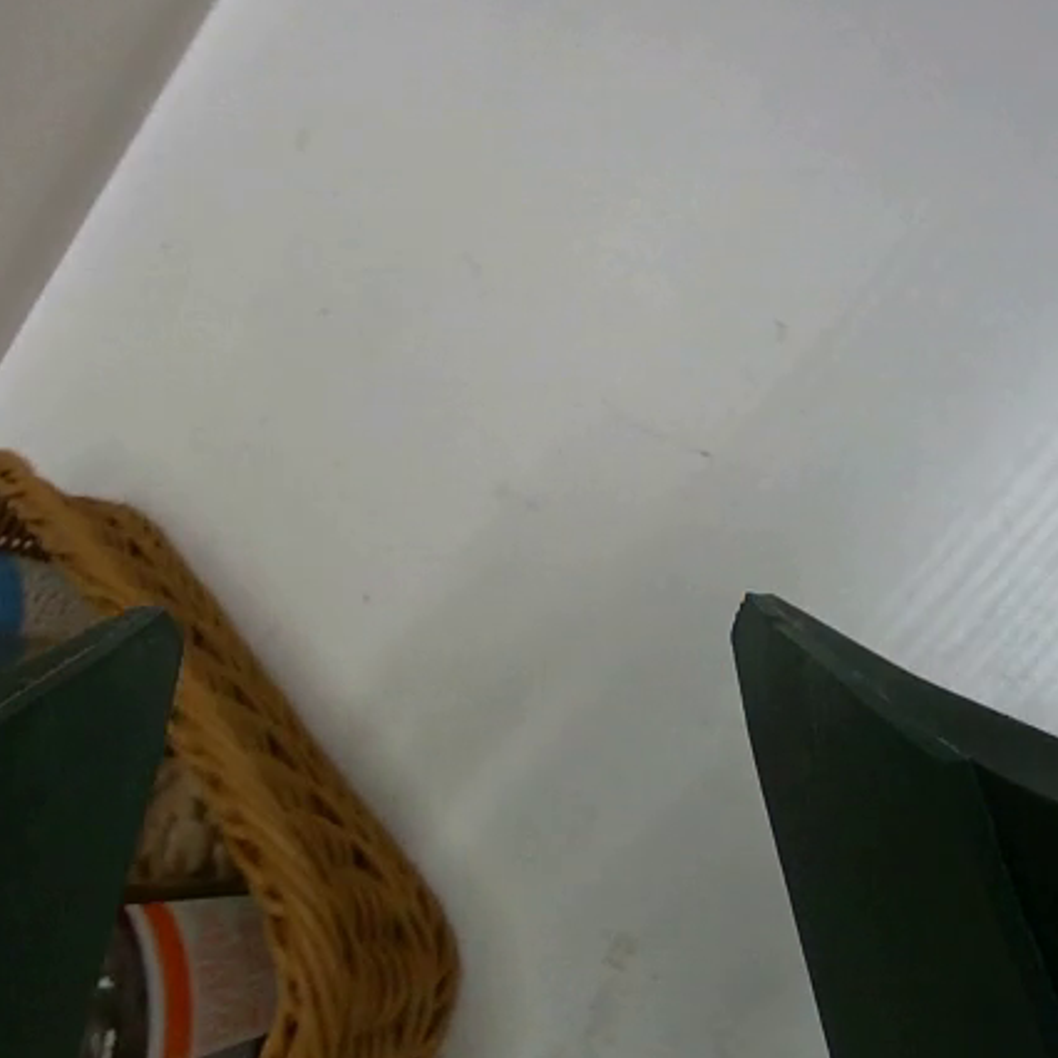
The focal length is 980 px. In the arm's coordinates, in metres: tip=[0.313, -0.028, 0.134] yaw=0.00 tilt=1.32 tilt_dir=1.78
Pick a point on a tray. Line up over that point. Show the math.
Tray: pixel (309, 858)
Spot straight below the gripper: (772, 708)
Gap right in the picture: about -0.101 m
Gap up in the picture: about -0.031 m
Picture right, in the arm's axes = (cos(yaw), sin(yaw)) = (cos(0.00), sin(0.00)) = (1.000, 0.000)
Picture up, in the arm's axes = (-sin(yaw), cos(yaw)) = (0.000, 1.000)
Move = gap right * picture right + gap up * picture up = -0.101 * (1.000, 0.000) + (-0.031) * (0.000, 1.000) = (-0.101, -0.031) m
Target = tip + move = (0.313, -0.028) + (-0.101, -0.031) = (0.212, -0.059) m
Length of the move = sqrt((-0.101)^2 + (-0.031)^2) = 0.106 m
Already lined up (within 0.02 m)? 0.106 >= 0.02, so no
